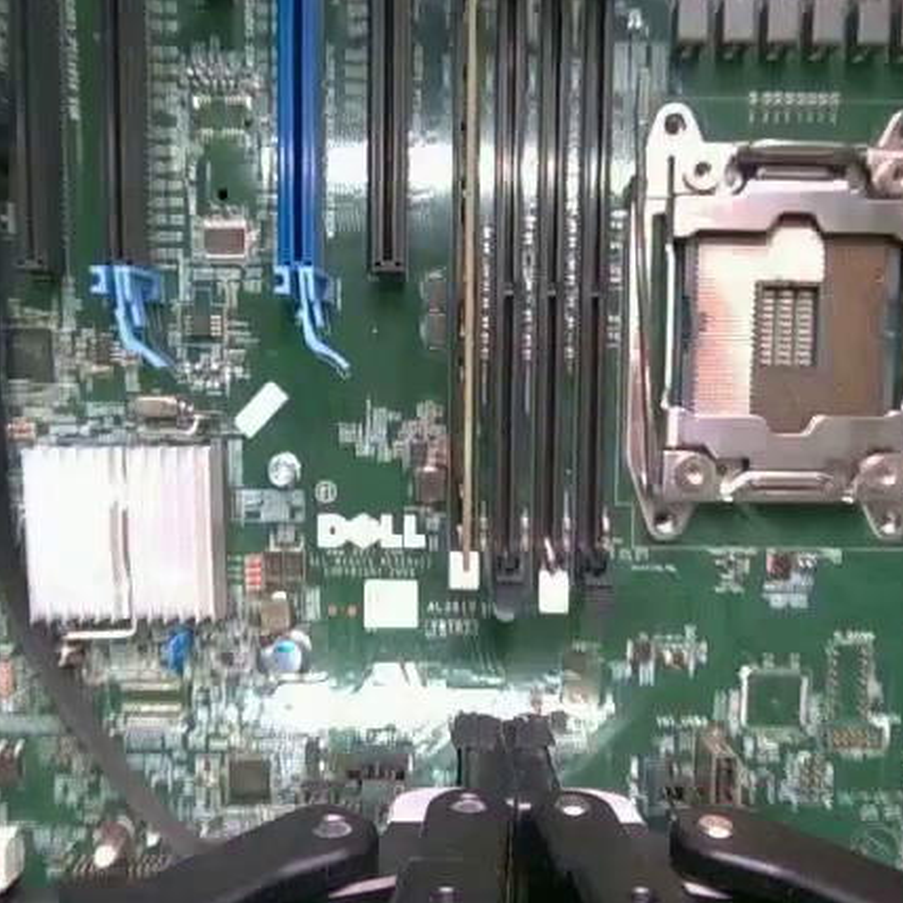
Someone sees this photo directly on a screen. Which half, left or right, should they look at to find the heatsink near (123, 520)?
left
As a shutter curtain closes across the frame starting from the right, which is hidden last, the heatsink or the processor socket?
the heatsink
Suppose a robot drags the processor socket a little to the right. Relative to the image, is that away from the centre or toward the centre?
away from the centre
